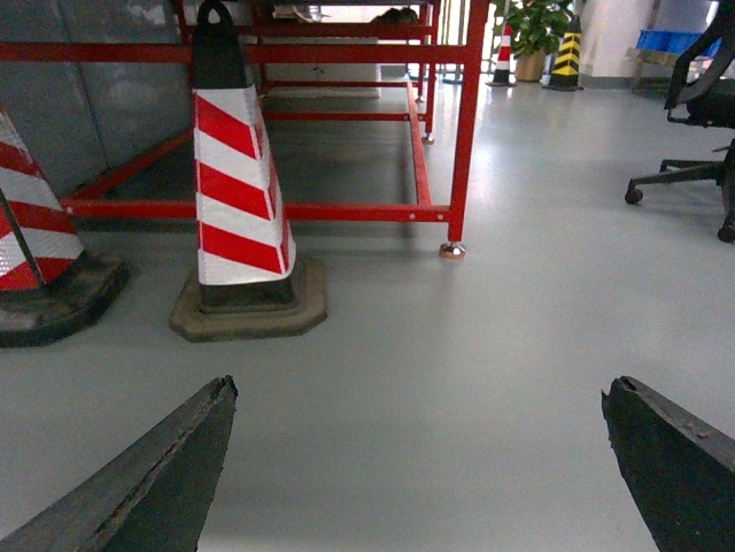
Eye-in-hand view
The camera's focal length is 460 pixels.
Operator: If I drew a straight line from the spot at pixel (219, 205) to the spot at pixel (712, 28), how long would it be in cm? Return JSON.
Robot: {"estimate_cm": 162.0}
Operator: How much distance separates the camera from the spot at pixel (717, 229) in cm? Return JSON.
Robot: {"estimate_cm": 158.4}
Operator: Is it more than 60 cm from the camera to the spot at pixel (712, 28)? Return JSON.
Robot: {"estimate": true}
